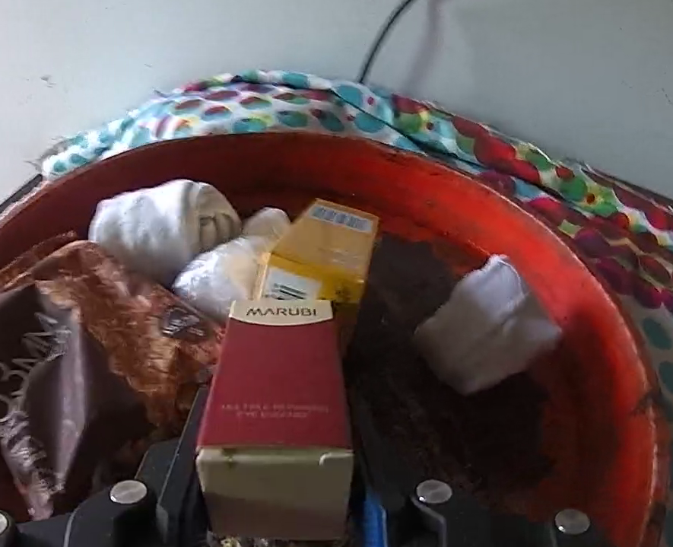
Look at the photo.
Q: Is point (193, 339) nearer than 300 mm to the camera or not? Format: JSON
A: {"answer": true}
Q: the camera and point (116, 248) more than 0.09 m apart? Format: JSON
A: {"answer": true}
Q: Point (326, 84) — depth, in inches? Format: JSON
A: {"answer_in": 14.3}
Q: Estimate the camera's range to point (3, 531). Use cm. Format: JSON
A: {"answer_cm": 5.3}
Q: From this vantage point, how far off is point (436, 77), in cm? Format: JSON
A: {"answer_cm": 39.7}
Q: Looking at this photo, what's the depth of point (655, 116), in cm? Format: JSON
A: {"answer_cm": 34.9}
